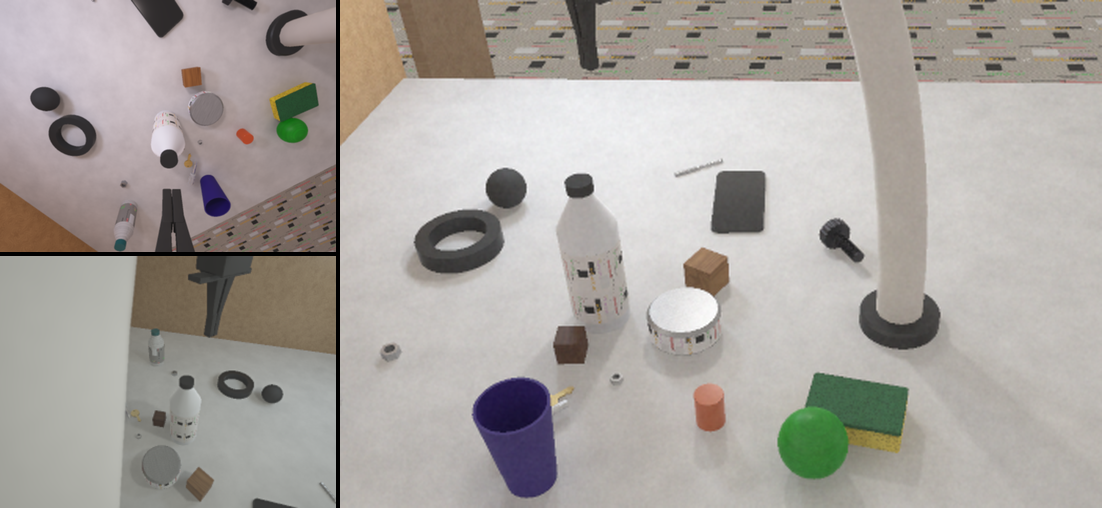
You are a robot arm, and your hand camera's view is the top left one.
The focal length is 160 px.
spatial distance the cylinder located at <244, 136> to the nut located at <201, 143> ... 11.6 centimetres.
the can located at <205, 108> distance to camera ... 40.2 centimetres.
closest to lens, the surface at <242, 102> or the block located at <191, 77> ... The block located at <191, 77>.
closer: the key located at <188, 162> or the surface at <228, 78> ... The surface at <228, 78>.
